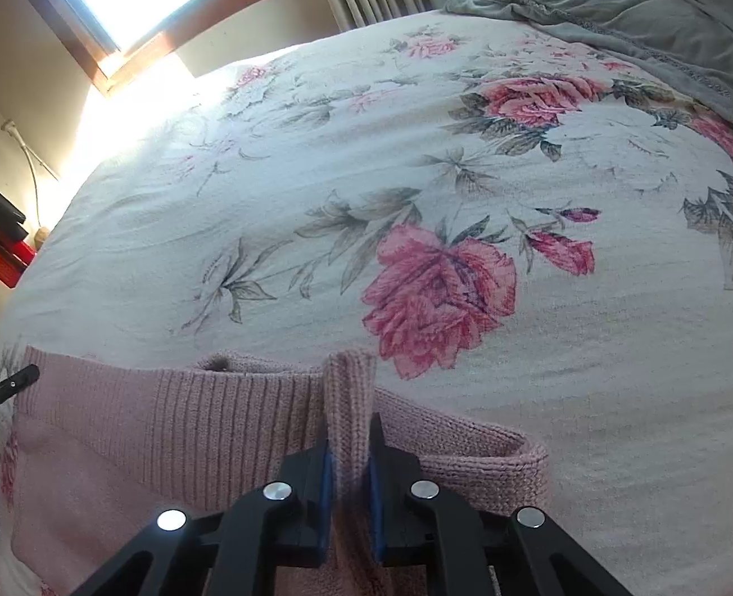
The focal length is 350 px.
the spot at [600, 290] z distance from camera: 128 mm
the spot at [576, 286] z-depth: 134 mm
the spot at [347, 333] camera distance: 177 mm
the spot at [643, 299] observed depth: 117 mm
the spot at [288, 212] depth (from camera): 258 mm
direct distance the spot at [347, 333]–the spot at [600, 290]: 126 mm
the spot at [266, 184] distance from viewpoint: 308 mm
